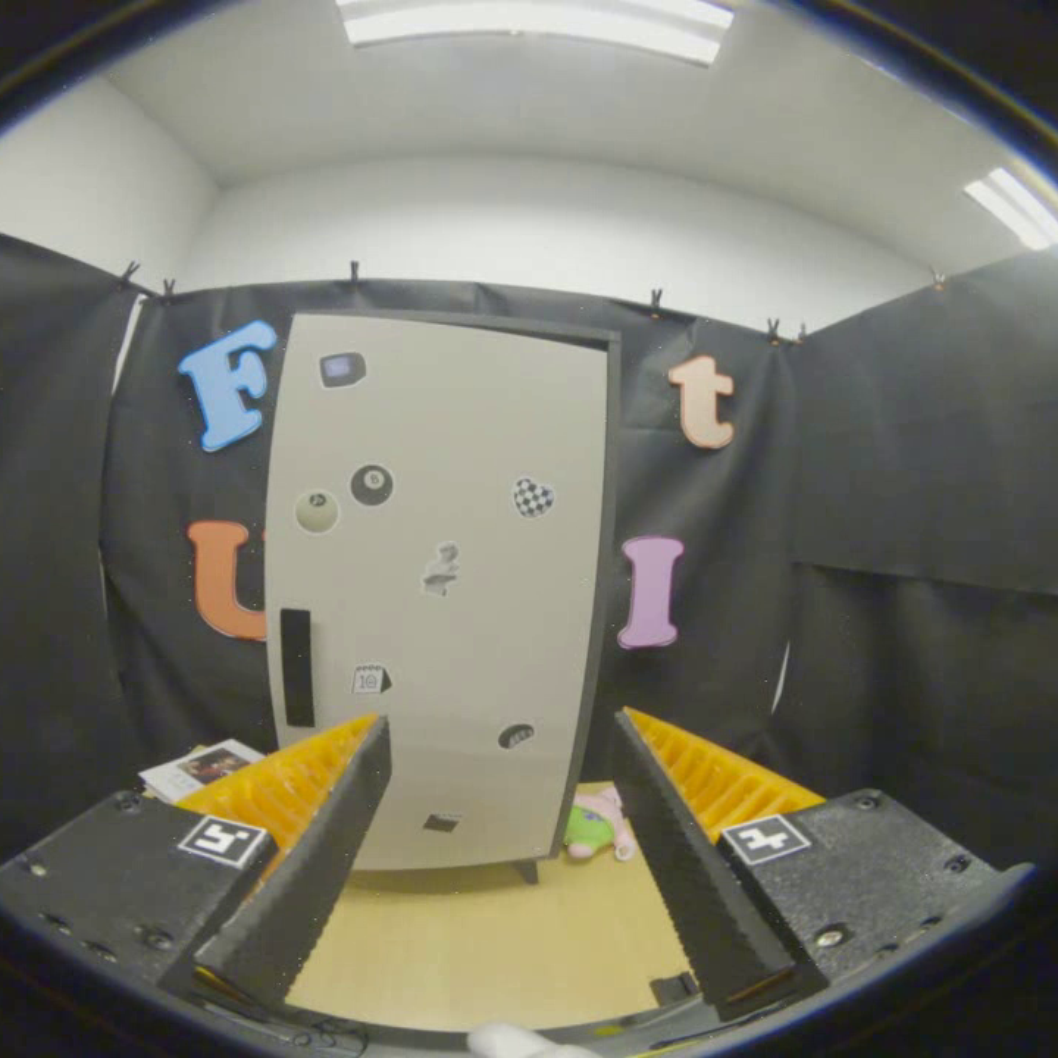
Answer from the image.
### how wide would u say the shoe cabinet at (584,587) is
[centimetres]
Roughly 37.4 cm

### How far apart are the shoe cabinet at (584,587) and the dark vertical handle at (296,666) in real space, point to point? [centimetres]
Roughly 33.7 cm

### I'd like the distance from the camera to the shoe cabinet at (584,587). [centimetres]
Roughly 53.4 cm

